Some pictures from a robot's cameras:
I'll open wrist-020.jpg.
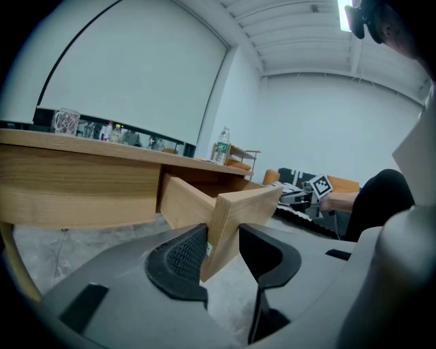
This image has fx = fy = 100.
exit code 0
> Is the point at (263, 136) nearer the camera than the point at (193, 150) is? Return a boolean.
False
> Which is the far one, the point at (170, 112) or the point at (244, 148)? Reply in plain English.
When the point at (170, 112) and the point at (244, 148) are compared by camera distance, the farther is the point at (244, 148).
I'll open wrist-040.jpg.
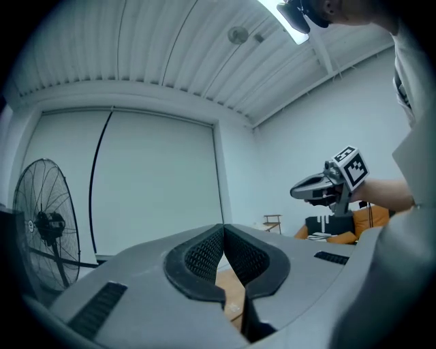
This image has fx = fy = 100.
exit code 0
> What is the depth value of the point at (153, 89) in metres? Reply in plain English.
In camera coordinates, the point at (153, 89) has a depth of 1.12 meters.
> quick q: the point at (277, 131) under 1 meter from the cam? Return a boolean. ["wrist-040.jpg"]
False
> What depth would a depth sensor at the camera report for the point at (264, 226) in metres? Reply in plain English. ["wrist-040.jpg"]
The point at (264, 226) has a depth from the camera of 1.38 meters.
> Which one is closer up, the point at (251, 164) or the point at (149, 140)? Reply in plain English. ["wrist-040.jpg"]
Looking at the point at (251, 164) and the point at (149, 140), what sits nearer the lens is the point at (149, 140).
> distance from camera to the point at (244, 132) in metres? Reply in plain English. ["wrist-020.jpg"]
The distance between the camera and the point at (244, 132) comes out to 1.69 meters.
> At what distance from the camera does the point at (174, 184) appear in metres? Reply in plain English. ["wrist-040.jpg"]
The range from the camera to the point at (174, 184) is 1.28 meters.
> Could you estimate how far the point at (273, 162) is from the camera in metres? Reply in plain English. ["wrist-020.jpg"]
The distance from the camera to the point at (273, 162) is 1.69 meters.
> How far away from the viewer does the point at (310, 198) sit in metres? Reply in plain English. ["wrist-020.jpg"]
Along the camera's viewing axis, the point at (310, 198) is 0.29 meters out.
